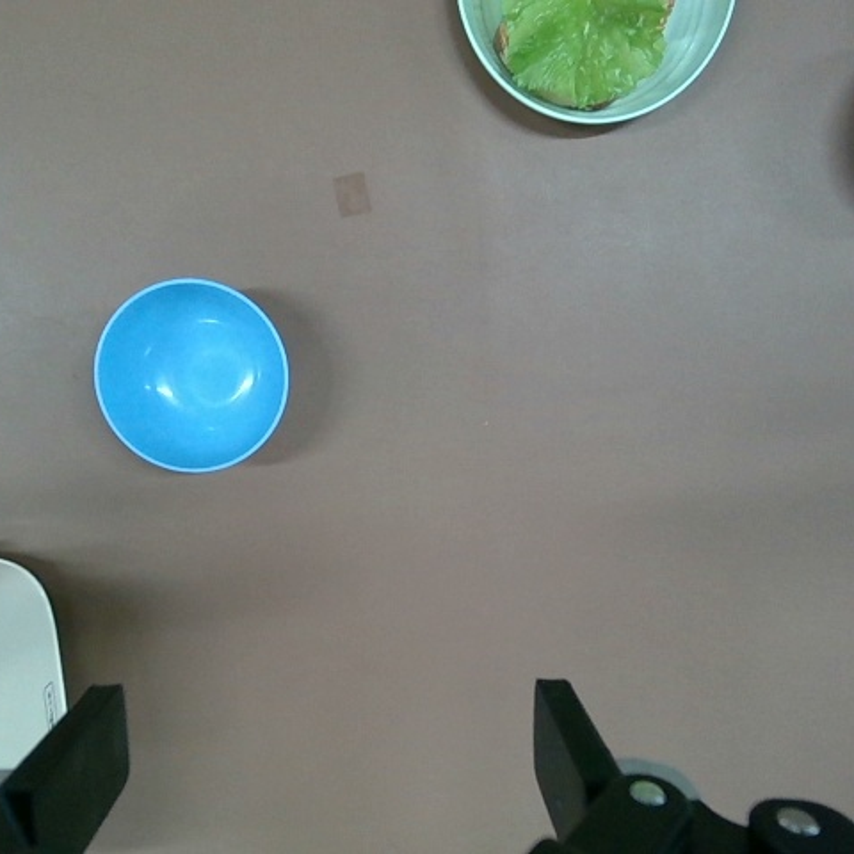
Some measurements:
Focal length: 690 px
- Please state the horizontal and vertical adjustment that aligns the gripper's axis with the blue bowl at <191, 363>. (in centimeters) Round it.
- The gripper should go 13 cm left and 8 cm up.
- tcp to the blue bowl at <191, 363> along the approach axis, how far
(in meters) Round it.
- I'd say 0.37 m.
